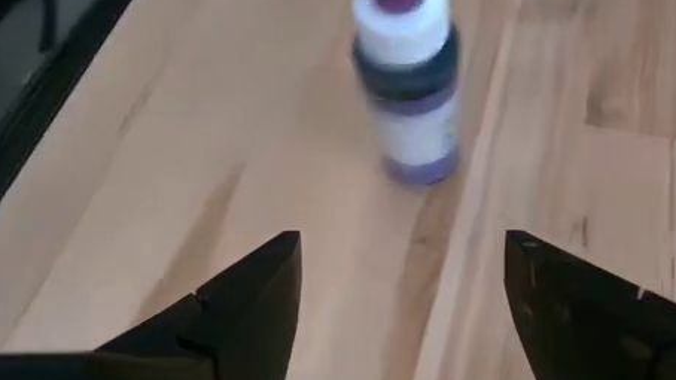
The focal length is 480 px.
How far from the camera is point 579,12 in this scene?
0.758 feet

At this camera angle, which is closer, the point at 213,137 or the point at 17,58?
the point at 213,137

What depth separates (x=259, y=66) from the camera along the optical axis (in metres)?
0.262

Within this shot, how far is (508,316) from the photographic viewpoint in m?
0.183

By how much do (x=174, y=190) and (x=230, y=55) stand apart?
0.083m

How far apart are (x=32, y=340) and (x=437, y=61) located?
214 mm

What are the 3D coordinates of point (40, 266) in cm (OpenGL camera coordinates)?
(-14.2, -3.6, -24.0)

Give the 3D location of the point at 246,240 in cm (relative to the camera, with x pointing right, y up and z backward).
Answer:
(-4.1, -2.3, -22.2)

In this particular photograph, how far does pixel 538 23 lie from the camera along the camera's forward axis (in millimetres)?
234

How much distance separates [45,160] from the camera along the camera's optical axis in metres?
0.268

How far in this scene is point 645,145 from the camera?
0.647 feet

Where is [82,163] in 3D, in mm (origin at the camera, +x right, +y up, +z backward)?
(-135, 14, -261)

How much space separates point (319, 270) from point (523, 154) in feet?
0.335

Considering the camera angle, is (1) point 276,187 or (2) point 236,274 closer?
(2) point 236,274

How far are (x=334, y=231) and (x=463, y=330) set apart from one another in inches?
2.65

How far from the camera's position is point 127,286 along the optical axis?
225mm

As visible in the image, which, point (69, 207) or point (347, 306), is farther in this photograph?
point (69, 207)

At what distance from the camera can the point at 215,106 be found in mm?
258

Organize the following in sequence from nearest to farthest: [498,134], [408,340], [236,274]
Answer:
1. [236,274]
2. [408,340]
3. [498,134]

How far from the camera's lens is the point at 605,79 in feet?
0.701

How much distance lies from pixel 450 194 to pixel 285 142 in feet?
0.277

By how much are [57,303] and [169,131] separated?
0.314ft

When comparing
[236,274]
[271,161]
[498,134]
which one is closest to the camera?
[236,274]
